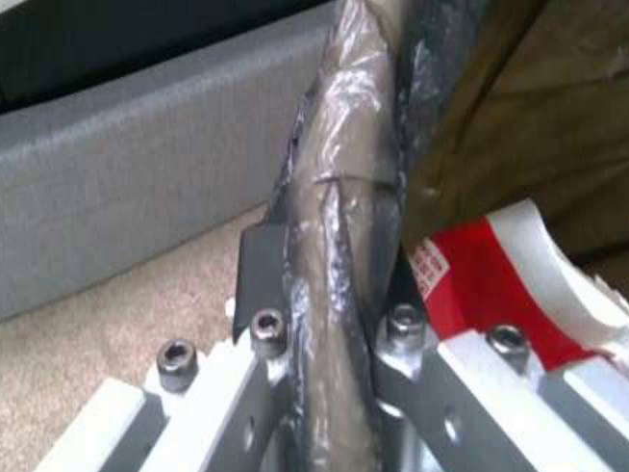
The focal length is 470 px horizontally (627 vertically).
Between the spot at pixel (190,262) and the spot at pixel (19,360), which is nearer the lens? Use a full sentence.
Of the spot at pixel (19,360) and the spot at pixel (190,262), the lower depth value goes to the spot at pixel (19,360).

